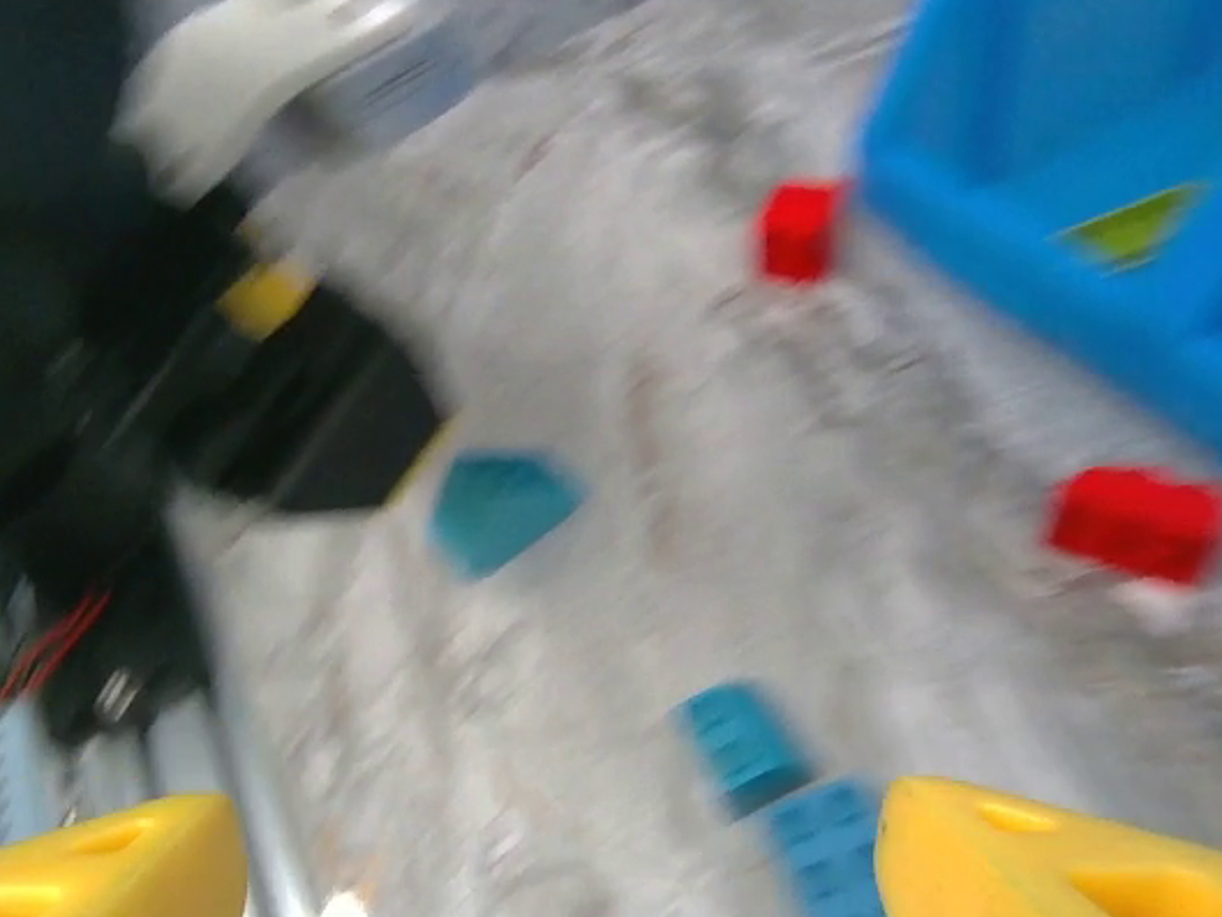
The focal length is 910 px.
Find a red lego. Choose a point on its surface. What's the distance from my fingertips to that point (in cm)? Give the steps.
Where the fingertips would meet: at (558, 827), depth ≈ 9.3 cm
Red lego: at (1128, 518), depth ≈ 28.6 cm
Forward = object depth - fingertip depth = 28.6 - 9.3 = 19.3 cm
Right of the fingertips ≈ 18.4 cm
Down from the fingertips ≈ -2.5 cm
Distance = sqrt(forward^2 + right^2 + down^2) = sqrt(19.3^2 + 18.4^2 + (-2.5)^2) = 26.8 cm
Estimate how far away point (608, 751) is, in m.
0.309
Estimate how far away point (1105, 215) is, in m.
0.372
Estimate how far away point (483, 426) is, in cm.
42.0
